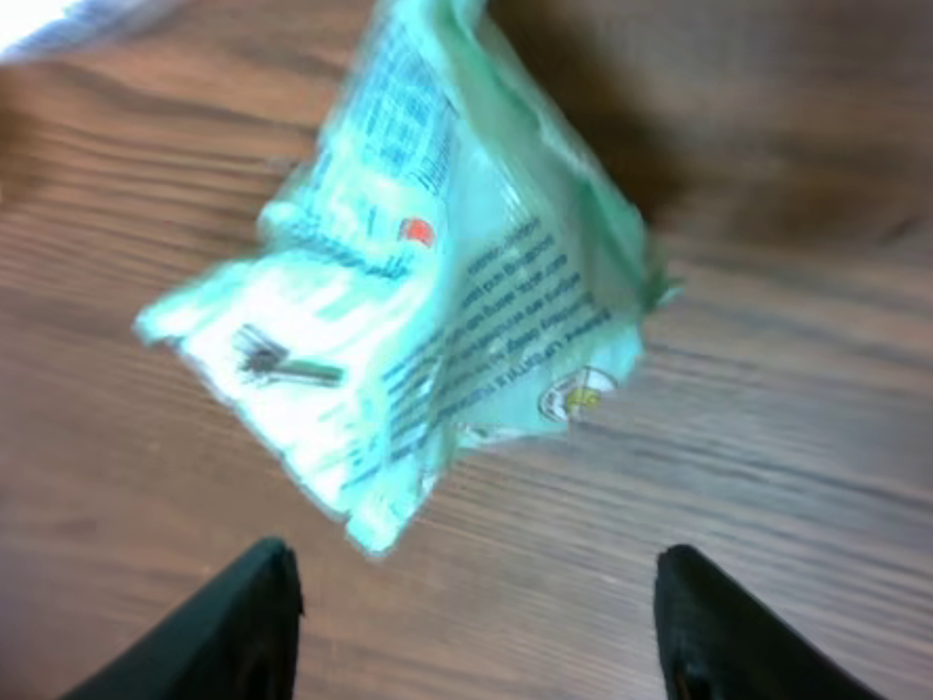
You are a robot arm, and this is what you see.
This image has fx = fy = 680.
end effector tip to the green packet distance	5 cm
